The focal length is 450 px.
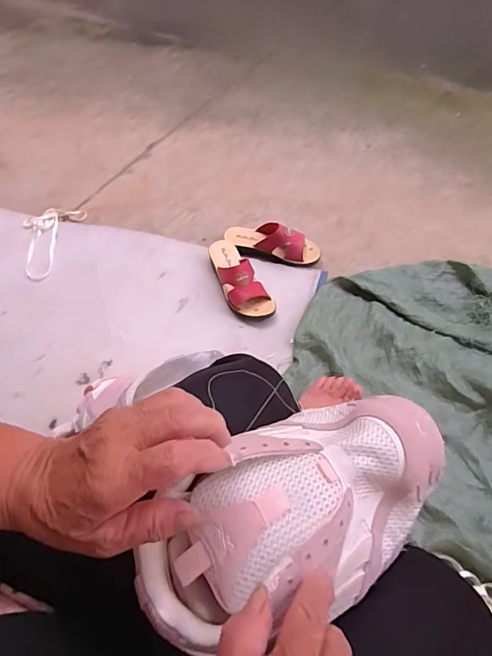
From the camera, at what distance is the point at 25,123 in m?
1.327

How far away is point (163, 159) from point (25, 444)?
1.172 metres

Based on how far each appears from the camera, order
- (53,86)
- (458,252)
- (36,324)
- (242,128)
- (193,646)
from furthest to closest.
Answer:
1. (53,86)
2. (242,128)
3. (458,252)
4. (36,324)
5. (193,646)

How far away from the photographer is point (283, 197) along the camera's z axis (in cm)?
119.3

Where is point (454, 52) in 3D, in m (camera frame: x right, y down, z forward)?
(0.858, -1.134, 1.744)

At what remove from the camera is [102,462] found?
0.835 ft

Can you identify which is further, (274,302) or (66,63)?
(66,63)

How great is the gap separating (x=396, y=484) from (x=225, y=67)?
1.717 m

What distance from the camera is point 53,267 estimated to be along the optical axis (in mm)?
1037

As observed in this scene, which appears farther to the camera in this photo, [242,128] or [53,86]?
[53,86]

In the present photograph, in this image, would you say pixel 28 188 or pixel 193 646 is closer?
pixel 193 646

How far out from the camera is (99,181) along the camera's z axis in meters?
1.258

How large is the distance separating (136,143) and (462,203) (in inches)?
38.72

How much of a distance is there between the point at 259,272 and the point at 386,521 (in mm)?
745

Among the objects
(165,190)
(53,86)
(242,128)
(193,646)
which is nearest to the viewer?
(193,646)

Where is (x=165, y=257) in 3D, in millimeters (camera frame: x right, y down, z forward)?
(-191, -170, 1052)

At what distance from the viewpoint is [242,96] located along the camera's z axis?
148.3 cm

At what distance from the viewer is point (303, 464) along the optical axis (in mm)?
321

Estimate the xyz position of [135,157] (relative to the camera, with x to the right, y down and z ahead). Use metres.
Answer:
(-0.332, -0.513, 1.297)

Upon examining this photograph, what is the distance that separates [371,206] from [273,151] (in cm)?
36.4

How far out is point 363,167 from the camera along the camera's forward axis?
1289 millimetres

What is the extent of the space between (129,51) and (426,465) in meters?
2.018

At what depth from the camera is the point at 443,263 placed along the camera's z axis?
101.7 cm
